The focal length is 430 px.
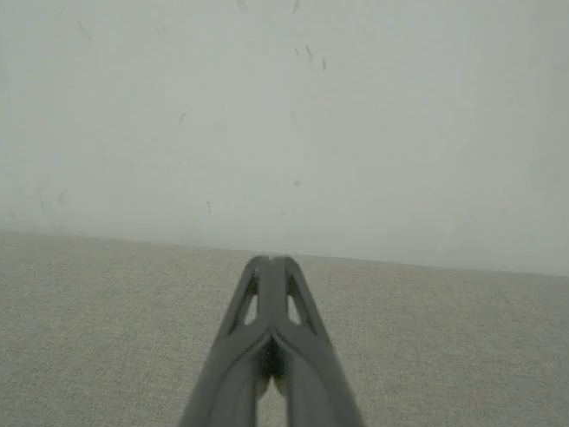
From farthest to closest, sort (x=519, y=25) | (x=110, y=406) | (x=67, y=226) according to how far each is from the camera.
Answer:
(x=67, y=226) > (x=519, y=25) > (x=110, y=406)

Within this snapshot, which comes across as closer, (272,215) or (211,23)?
(211,23)

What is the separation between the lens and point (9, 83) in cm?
55.3

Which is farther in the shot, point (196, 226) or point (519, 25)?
point (196, 226)

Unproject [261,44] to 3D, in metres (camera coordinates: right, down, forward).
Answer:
(-0.027, -0.196, 0.496)

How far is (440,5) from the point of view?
0.46m

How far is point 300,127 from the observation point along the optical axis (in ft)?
1.78

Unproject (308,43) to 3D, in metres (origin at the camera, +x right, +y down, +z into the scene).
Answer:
(0.027, -0.195, 0.491)

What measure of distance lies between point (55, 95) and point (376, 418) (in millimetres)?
542

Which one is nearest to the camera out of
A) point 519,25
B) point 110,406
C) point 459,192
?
point 110,406

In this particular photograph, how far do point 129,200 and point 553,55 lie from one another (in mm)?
569

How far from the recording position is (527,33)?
463 millimetres

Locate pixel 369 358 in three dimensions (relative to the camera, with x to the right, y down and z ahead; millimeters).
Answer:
(64, 110, 325)

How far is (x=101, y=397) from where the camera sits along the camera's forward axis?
276 mm

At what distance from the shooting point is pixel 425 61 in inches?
19.18

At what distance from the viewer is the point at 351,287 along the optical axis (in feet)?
1.37

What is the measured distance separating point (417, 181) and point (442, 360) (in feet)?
0.93

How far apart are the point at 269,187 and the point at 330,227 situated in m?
0.10

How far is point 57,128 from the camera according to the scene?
1.902 ft

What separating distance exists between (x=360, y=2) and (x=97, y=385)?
0.44m

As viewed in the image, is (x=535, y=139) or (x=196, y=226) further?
(x=196, y=226)

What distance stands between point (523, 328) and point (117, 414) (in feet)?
1.10

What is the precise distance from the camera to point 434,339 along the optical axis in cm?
35.1
